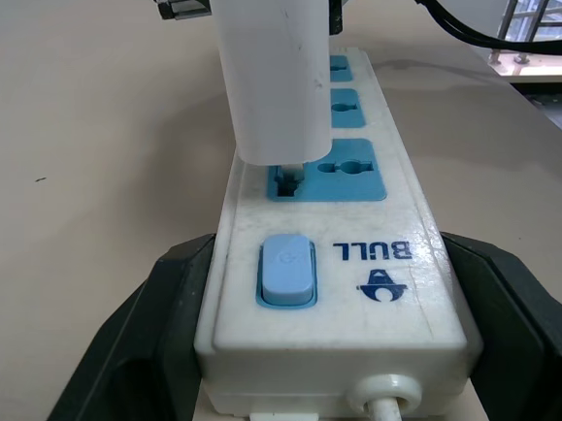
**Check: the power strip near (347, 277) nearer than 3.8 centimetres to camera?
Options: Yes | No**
No

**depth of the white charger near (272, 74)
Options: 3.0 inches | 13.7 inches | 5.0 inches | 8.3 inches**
3.0 inches

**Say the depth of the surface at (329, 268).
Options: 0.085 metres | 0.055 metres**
0.085 metres

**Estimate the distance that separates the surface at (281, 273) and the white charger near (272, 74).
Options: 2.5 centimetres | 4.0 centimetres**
4.0 centimetres

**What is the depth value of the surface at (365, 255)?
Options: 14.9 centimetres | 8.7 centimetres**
8.7 centimetres

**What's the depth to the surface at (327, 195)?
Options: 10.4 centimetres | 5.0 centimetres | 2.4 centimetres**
10.4 centimetres

